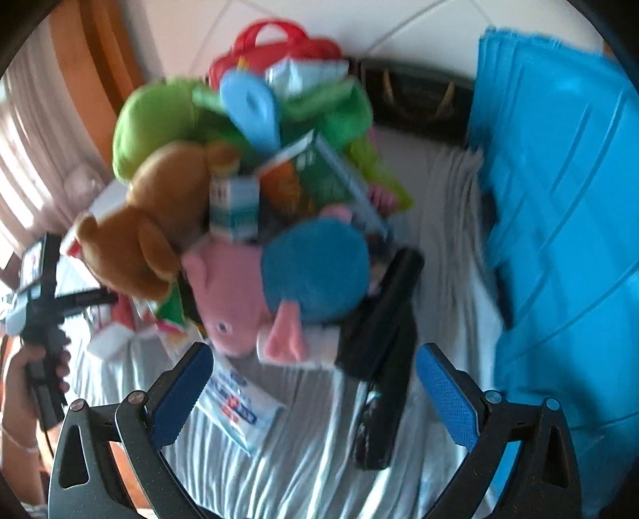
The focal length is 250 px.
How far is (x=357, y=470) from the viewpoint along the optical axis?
161 millimetres

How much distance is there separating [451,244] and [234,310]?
0.255 metres

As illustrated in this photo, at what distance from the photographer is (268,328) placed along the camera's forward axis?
219 millimetres

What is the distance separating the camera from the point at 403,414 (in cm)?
18.3

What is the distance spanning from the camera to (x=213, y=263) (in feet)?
0.722

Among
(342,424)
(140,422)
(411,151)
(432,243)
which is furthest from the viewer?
(411,151)

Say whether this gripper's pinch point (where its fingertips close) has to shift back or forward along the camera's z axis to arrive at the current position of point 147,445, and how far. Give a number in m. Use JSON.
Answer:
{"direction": "back", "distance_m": 0.087}

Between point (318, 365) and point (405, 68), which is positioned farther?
point (405, 68)

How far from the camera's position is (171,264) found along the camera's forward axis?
203mm

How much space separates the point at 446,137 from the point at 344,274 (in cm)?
43.6

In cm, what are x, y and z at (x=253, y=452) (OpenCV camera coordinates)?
(-6.2, 18.0, 18.5)

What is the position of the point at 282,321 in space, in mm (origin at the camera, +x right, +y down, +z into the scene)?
(-30, 47, 212)

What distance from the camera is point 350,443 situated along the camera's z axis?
178mm

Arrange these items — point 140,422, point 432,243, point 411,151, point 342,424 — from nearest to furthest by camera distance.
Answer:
point 140,422 → point 342,424 → point 432,243 → point 411,151

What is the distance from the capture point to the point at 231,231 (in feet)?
0.738

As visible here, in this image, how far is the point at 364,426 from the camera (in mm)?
180

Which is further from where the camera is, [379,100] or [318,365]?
[379,100]

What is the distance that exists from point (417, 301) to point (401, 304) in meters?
0.028

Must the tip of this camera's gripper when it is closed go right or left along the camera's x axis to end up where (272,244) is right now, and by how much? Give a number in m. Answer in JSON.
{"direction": "left", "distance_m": 0.043}

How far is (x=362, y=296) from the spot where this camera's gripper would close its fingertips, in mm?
101

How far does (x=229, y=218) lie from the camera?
0.221 meters

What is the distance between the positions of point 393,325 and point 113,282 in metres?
0.276

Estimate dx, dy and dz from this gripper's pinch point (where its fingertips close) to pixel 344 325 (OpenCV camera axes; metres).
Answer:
(0.024, 0.016, 0.093)

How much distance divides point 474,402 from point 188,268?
0.776 ft

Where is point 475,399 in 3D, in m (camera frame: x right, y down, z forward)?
(0.056, 0.046, 0.064)

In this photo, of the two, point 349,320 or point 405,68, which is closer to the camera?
point 349,320

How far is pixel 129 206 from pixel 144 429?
8.90 inches
